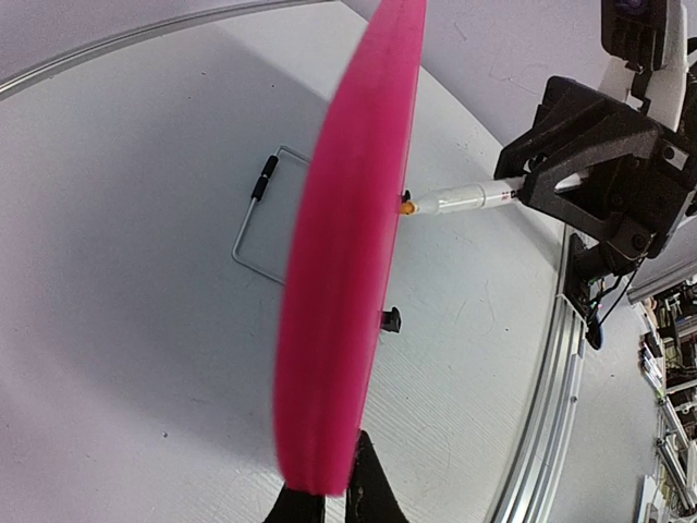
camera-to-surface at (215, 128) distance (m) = 0.376
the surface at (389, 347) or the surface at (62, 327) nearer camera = surface at (62, 327)
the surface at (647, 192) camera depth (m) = 0.140
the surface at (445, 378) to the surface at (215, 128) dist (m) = 0.373
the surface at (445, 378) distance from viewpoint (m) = 0.378
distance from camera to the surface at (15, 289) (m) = 0.215
